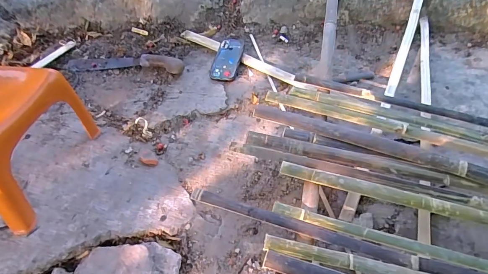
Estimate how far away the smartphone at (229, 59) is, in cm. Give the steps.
Edges: (233, 38), (220, 81)
True span across the line of sight ≈ 14.1 cm
Apparent span = sqrt((233 - 220)^2 + (81 - 38)^2) = 45 px
Focal length ≈ 320 px
Distance = focal length * true span / apparent span = 320 * 14.1 / 45 = 100.3 cm
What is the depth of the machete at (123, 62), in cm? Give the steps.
Edges: (68, 61), (184, 65)
True span across the line of sight ≈ 37.1 cm
Apparent span = sqrt((184 - 68)^2 + (65 - 61)^2) = 116 px
Distance = focal length * true span / apparent span = 320 * 37.1 / 116 = 102.3 cm
